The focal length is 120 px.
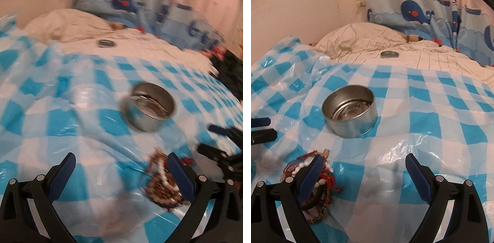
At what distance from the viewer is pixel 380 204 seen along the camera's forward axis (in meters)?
0.116

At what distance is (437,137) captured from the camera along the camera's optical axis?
0.159 meters

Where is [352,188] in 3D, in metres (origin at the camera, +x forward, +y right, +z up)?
(0.136, -0.026, -0.091)

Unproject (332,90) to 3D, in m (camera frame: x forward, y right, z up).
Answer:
(0.280, -0.102, 0.083)

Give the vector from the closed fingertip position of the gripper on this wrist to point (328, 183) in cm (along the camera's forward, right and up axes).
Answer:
(0.1, -5.0, -4.2)

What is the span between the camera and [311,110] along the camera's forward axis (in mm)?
245

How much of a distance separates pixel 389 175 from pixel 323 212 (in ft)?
0.337

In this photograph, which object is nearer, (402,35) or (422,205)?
(422,205)

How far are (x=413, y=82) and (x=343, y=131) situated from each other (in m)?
0.243

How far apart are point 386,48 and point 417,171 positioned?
2.636 feet

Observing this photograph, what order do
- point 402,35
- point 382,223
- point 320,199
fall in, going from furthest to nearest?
1. point 402,35
2. point 320,199
3. point 382,223

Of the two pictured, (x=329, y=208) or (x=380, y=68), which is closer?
(x=329, y=208)

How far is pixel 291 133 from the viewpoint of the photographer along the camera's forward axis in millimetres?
218

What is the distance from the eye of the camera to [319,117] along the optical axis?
23.8 cm

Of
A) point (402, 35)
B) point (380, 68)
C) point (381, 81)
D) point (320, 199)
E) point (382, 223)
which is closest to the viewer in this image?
point (382, 223)

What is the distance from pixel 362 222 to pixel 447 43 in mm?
1079

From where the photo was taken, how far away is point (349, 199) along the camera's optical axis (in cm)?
12.4

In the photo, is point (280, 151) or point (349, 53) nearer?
point (280, 151)

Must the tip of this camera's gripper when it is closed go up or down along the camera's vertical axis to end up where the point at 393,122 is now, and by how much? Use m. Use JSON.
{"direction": "up", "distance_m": 0.039}

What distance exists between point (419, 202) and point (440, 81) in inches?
13.82

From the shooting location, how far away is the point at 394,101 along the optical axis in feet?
0.829

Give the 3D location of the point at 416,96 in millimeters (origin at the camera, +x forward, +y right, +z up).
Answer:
(250, 102, 57)

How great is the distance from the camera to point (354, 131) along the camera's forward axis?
0.194 meters

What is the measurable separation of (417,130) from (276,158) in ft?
0.887

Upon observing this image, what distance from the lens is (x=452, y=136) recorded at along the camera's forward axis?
0.161 meters

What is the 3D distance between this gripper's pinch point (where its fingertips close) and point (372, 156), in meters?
0.031

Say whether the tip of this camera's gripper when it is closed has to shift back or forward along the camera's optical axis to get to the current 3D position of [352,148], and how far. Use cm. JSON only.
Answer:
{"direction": "forward", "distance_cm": 5.4}
